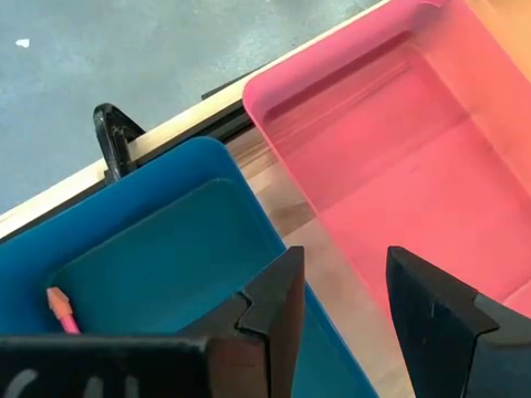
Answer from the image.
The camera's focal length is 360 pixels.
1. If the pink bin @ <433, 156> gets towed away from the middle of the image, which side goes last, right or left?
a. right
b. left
b
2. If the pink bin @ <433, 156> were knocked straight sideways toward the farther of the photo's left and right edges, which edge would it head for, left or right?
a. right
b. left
b
